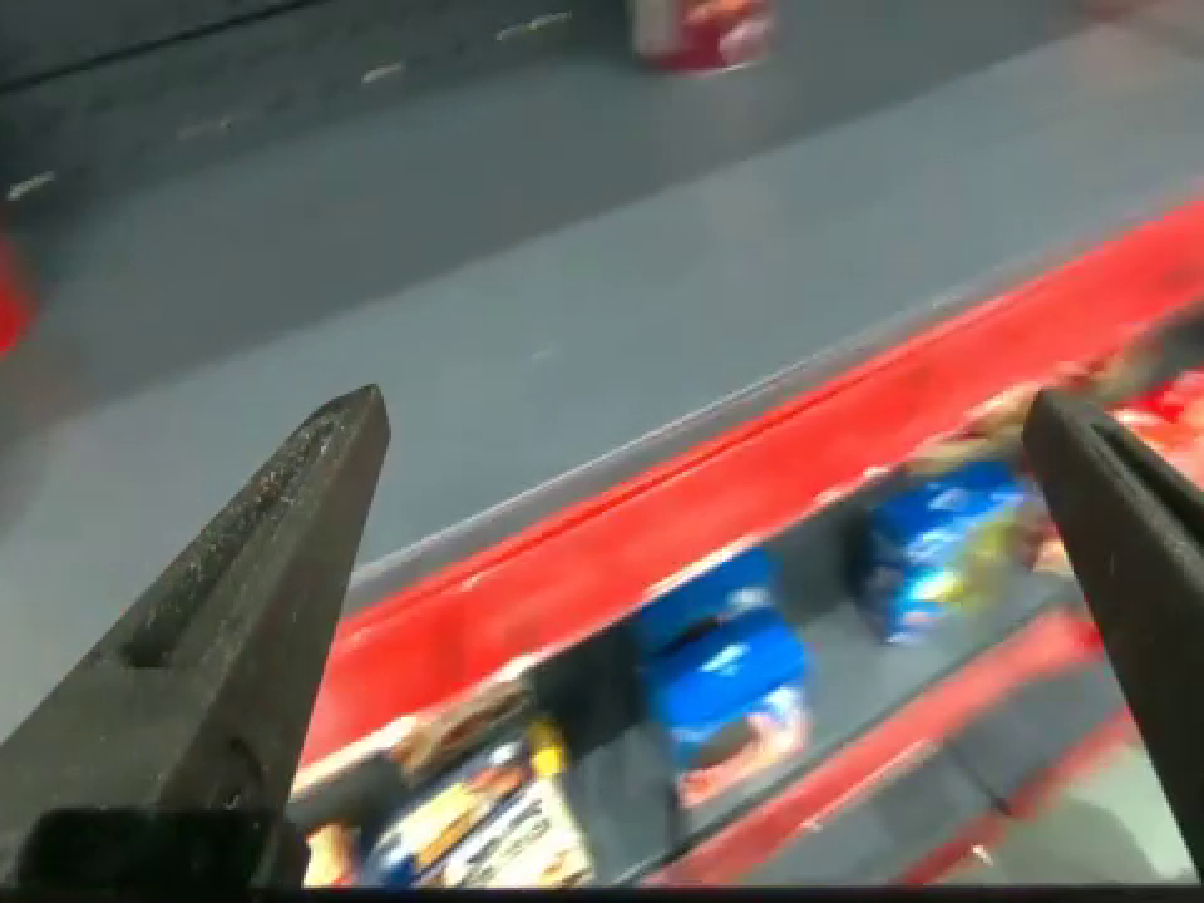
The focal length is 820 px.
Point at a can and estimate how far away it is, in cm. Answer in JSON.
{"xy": [678, 46], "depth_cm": 40.3}
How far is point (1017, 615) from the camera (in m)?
0.619
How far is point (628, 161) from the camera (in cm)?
35.3
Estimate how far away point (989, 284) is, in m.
0.292
